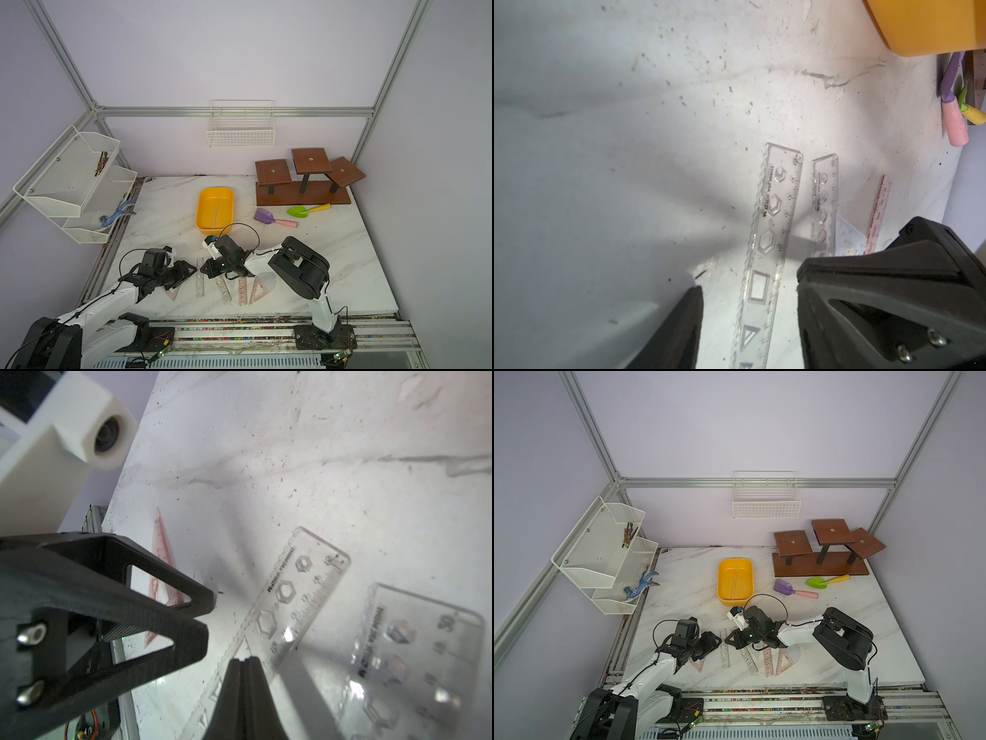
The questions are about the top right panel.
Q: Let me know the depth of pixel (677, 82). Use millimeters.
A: 76 millimeters.
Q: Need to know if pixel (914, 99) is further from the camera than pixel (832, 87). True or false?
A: True.
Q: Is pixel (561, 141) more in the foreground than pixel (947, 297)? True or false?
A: True.
